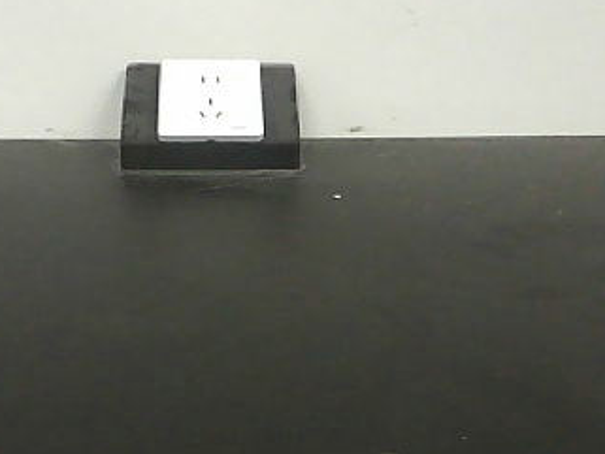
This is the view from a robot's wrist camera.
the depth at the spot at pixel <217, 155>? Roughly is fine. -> 75 cm
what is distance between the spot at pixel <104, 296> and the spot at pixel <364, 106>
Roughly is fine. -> 37 cm
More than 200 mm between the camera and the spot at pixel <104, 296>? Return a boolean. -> true
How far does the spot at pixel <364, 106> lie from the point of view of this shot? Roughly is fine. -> 84 cm
